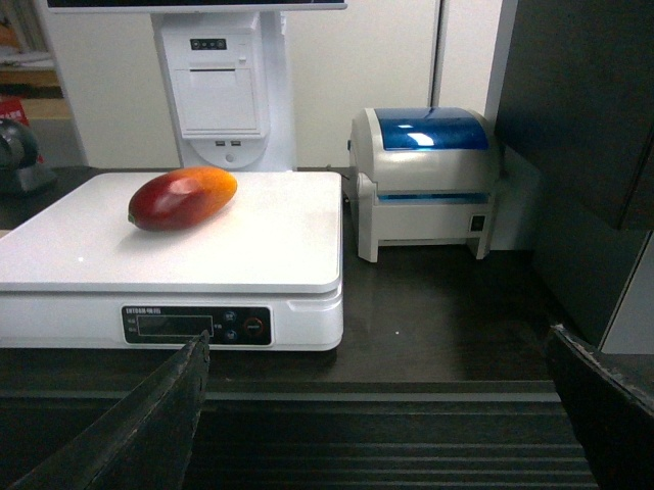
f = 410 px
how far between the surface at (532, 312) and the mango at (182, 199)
Around 39.0 cm.
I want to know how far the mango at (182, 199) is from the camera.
Roughly 40.3 cm.
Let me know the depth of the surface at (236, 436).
Around 41.0 cm.
